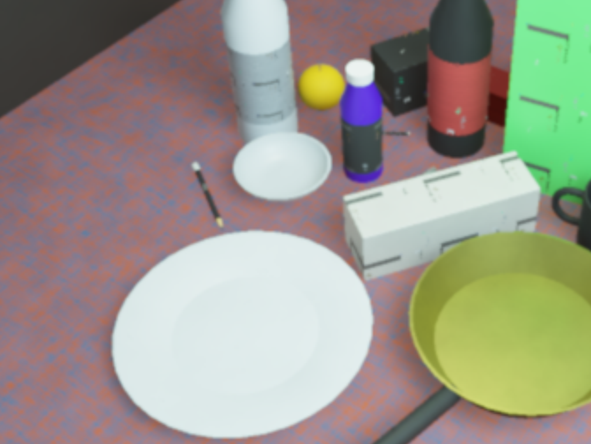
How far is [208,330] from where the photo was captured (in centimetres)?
110.6

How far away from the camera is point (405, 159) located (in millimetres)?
1273

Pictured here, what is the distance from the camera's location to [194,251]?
1172 mm

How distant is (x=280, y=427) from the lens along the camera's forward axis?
3.286 ft

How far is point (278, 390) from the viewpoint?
41.06 inches

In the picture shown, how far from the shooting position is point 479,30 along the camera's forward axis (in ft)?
3.711

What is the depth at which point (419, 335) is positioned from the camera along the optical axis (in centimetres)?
103.9

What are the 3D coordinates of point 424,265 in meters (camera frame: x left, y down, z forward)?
(-0.147, 0.050, 1.149)

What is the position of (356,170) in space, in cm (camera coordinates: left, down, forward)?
(-7.4, -6.3, 123.4)

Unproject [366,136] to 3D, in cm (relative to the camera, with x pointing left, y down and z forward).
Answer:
(-8.4, -10.1, 119.3)

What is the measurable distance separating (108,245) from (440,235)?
384 millimetres

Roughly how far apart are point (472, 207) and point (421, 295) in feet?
0.389

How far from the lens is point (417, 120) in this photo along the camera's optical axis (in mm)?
1322

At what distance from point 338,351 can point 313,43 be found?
55.3 cm

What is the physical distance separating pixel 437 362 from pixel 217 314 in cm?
24.6

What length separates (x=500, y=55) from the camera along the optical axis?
140.7 cm
